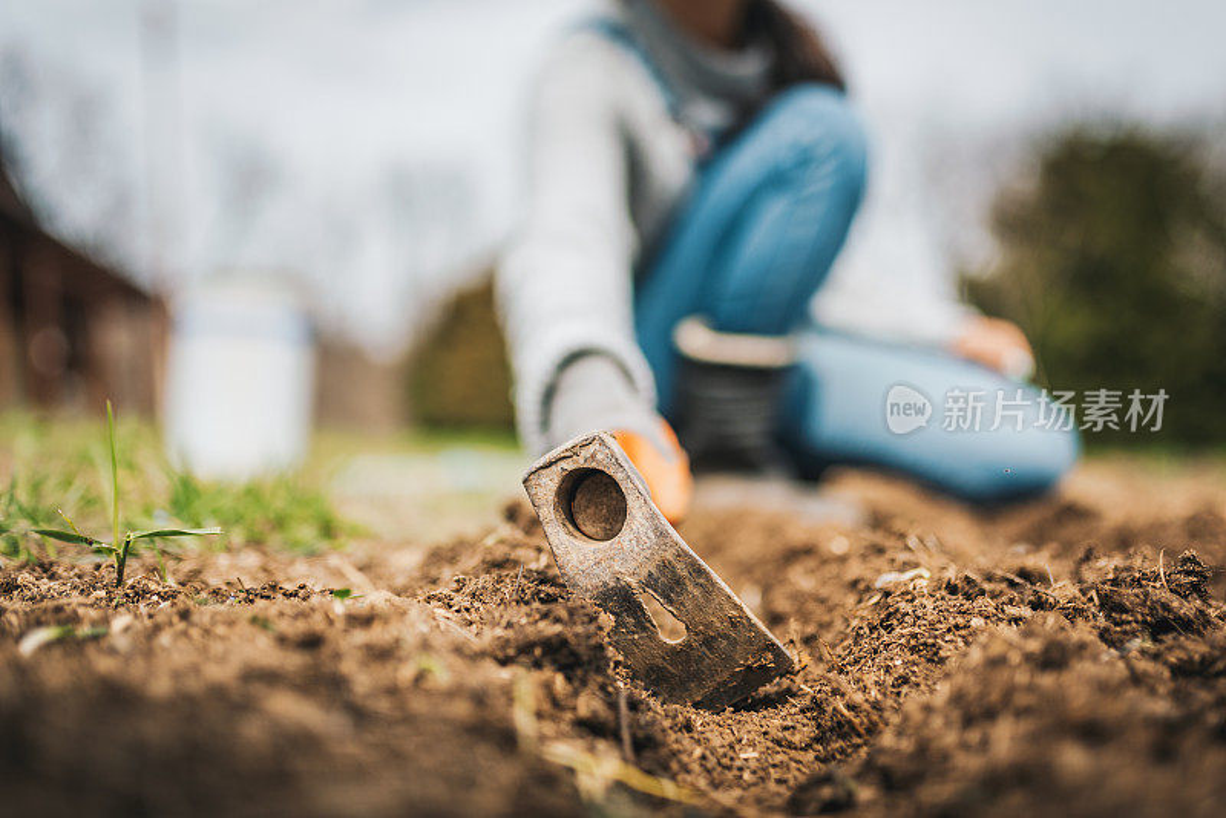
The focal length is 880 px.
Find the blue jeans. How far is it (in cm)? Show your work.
Position in the image: (773, 291)
Opposite edges: (702, 172), (996, 500)
Span in pixels = √((996 - 702)² + (500 - 172)²) = 440 px
Physical span ≈ 58.7 cm
Depth = focal length · physical span / span in pixels = 880 · 58.7 / 440 = 117.4 cm
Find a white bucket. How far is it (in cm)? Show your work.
Position in the image: (239, 382)
Opposite edges: (233, 478), (245, 282)
Span in pixels = √((245 - 233)² + (478 - 282)²) = 196 px
Physical span ≈ 38.0 cm
Depth = focal length · physical span / span in pixels = 880 · 38.0 / 196 = 170.6 cm
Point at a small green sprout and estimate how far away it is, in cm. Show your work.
Position in the image: (115, 533)
Opposite edges: (106, 402), (163, 573)
Span in pixels = √((163 - 106)² + (573 - 402)²) = 180 px
Physical span ≈ 12.0 cm
Depth = focal length · physical span / span in pixels = 880 · 12.0 / 180 = 58.7 cm
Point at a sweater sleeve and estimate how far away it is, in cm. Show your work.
Position in the image: (570, 235)
Opposite edges: (540, 449), (586, 35)
Span in pixels = √((586 - 540)² + (449 - 35)²) = 417 px
Physical span ≈ 45.2 cm
Depth = focal length · physical span / span in pixels = 880 · 45.2 / 417 = 95.4 cm
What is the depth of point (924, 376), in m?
1.25
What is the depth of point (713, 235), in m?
1.15
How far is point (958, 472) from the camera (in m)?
1.26
